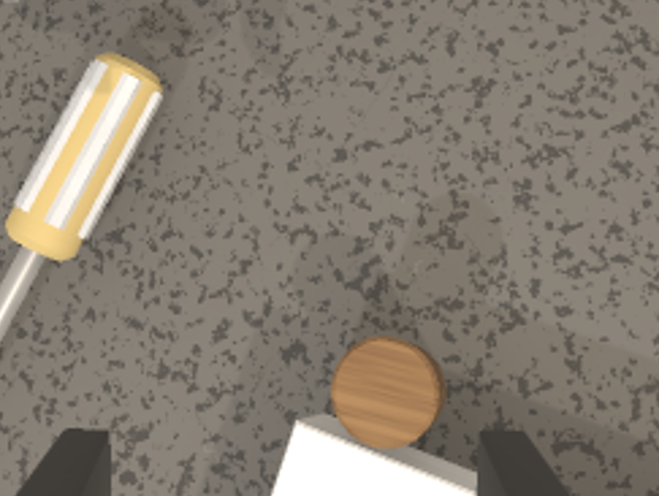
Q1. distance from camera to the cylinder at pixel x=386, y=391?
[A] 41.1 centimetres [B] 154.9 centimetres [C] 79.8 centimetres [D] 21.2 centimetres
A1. [D]

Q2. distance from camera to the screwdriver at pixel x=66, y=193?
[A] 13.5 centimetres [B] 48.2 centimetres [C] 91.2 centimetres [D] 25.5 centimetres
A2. [D]

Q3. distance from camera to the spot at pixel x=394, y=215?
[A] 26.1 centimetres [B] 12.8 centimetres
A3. [A]

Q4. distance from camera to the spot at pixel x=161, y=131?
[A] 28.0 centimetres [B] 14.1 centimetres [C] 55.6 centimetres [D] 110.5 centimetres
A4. [A]

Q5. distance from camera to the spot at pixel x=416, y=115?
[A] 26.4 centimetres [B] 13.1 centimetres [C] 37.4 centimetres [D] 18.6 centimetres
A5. [A]

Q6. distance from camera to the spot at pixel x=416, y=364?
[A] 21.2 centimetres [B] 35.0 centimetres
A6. [A]

